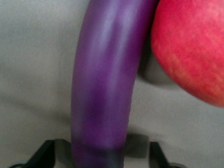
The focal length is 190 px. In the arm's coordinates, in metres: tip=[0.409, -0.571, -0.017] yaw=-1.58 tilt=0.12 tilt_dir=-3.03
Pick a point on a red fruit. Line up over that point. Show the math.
Red fruit: pixel (212, 35)
Going straight down, the gripper lands at: (102, 154)
Offset right in the image: about 0.051 m
Offset up in the image: about 0.098 m
Image right, in the arm's axes = (cos(yaw), sin(yaw)) = (cos(-1.58), sin(-1.58)) = (-0.009, -1.000)
Image up, in the arm's axes = (-sin(yaw), cos(yaw)) = (1.000, -0.009)
Move = offset right * image right + offset up * image up = 0.051 * (-0.009, -1.000) + 0.098 * (1.000, -0.009) = (0.098, -0.052) m
Target = tip + move = (0.409, -0.571) + (0.098, -0.052) = (0.507, -0.623) m
Length of the move = sqrt(0.098^2 + (-0.052)^2) = 0.111 m
Lined up before moving (within 0.02 m)? 0.111 >= 0.02, so no
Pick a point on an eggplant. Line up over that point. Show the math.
Eggplant: pixel (107, 63)
Going straight down, the gripper lands at: (102, 154)
Offset right in the image: about 0.008 m
Offset up in the image: about 0.085 m
Image right, in the arm's axes = (cos(yaw), sin(yaw)) = (cos(-1.58), sin(-1.58)) = (-0.009, -1.000)
Image up, in the arm's axes = (-sin(yaw), cos(yaw)) = (1.000, -0.009)
Move = offset right * image right + offset up * image up = 0.008 * (-0.009, -1.000) + 0.085 * (1.000, -0.009) = (0.085, -0.009) m
Target = tip + move = (0.409, -0.571) + (0.085, -0.009) = (0.494, -0.580) m
Length of the move = sqrt(0.085^2 + (-0.009)^2) = 0.085 m
Lined up before moving (within 0.02 m)? 0.085 >= 0.02, so no
